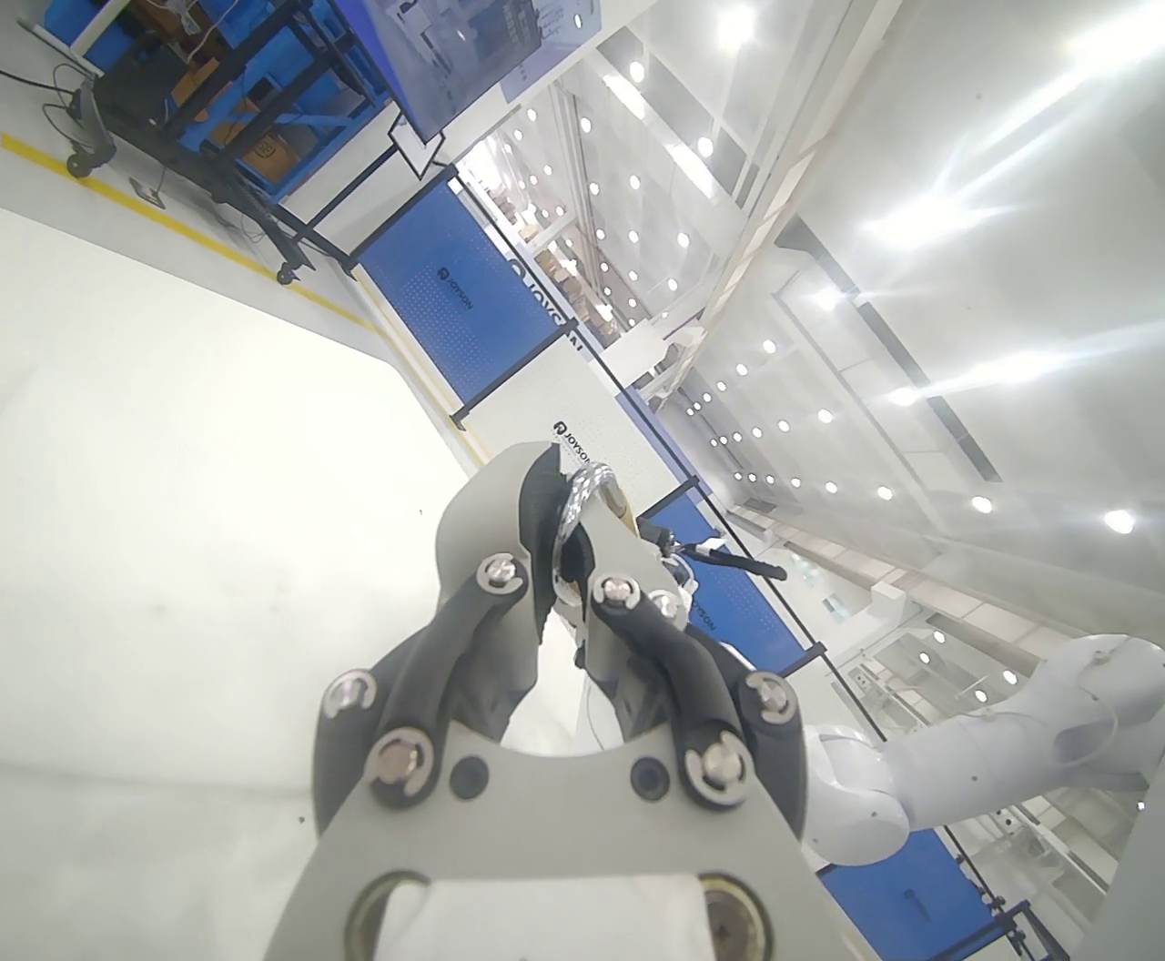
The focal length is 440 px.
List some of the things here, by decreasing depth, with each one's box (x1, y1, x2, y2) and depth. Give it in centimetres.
- blue partition panel: [360, 186, 557, 400], 321.2 cm
- white partition panel: [465, 339, 679, 514], 317.0 cm
- blue partition panel: [649, 493, 805, 673], 299.5 cm
- blue partition panel: [819, 831, 991, 961], 277.1 cm
- blue storage rack: [44, 0, 391, 201], 219.6 cm
- large display screen: [336, 0, 542, 141], 187.6 cm

